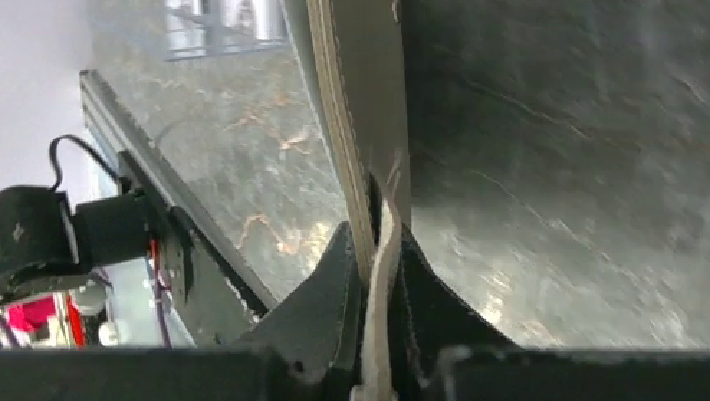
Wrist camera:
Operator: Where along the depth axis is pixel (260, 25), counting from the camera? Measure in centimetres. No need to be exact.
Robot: 31 cm from the camera.
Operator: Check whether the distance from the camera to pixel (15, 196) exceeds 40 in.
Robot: No
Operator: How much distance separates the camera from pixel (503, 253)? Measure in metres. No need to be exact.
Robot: About 0.21 m from the camera.
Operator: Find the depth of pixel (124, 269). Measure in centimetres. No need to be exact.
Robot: Somewhere near 79 cm.
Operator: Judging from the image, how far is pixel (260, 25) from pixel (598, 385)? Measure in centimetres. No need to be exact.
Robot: Just about 30 cm.
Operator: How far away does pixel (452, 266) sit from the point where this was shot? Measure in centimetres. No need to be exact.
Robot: It's about 24 cm away.
